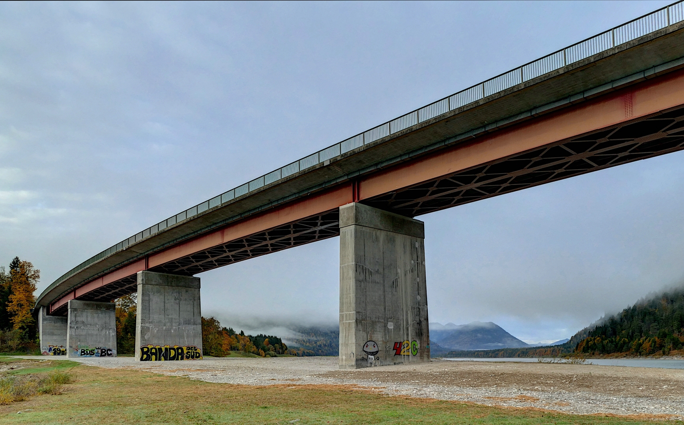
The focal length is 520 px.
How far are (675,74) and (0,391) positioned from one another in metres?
28.7

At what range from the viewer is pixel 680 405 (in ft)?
44.8

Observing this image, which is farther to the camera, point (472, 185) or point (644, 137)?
point (472, 185)

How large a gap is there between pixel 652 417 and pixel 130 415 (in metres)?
12.9

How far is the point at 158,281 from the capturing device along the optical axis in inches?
2452

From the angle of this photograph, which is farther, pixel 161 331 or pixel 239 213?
pixel 161 331

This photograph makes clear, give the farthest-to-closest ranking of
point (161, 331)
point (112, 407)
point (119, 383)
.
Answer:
point (161, 331) → point (119, 383) → point (112, 407)

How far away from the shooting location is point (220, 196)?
1855 inches

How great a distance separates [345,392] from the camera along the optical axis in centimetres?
1844

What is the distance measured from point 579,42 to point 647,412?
16.9m

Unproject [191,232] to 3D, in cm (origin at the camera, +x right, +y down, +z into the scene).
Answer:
(-1596, 210, 5478)

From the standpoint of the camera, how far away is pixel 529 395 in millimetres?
16797

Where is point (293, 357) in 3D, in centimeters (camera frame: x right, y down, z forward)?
(-571, 1695, 6038)

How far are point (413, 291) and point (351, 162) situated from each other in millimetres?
10661

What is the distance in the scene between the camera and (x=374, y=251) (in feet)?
116

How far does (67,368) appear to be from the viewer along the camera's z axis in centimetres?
3988

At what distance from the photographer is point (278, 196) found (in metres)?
41.7

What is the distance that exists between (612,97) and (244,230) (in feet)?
109

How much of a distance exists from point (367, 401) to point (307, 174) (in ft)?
74.4

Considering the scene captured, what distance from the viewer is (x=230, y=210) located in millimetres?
46906

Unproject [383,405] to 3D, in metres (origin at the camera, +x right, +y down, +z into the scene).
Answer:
(1.20, 5.56, 14.95)

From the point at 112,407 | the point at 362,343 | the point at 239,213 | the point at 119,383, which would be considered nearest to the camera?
the point at 112,407

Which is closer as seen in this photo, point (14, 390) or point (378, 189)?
point (14, 390)
